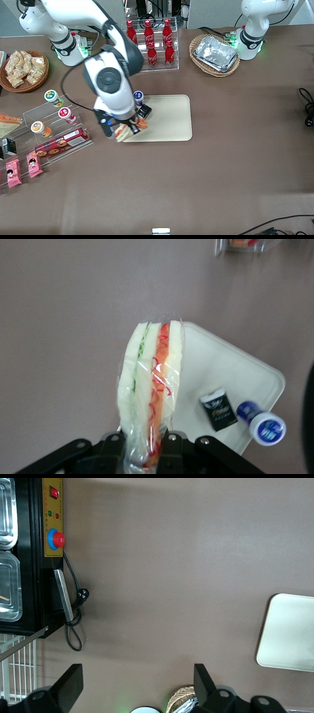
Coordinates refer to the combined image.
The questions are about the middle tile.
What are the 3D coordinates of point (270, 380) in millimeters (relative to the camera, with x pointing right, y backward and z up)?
(231, -392, -49)

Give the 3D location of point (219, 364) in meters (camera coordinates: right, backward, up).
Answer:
(0.124, -0.387, -0.016)

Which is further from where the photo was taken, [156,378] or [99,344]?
[99,344]

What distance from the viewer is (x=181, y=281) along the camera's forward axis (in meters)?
0.366

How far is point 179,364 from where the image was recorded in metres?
0.163

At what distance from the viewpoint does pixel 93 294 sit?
0.370 m

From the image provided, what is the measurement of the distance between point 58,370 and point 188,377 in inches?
10.67

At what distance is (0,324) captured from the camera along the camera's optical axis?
1.244 feet

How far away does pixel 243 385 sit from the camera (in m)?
0.393

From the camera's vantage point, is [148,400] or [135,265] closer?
[148,400]

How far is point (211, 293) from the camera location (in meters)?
0.369

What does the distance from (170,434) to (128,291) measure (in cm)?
31.7

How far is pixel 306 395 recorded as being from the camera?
0.397 metres

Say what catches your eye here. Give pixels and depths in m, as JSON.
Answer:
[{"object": "sandwich", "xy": [151, 386], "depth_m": 0.147}, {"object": "cream-beige tray", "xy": [211, 371], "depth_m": 0.389}]

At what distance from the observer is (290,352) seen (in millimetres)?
385

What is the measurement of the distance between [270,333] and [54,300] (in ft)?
1.438

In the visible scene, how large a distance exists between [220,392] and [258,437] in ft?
0.326
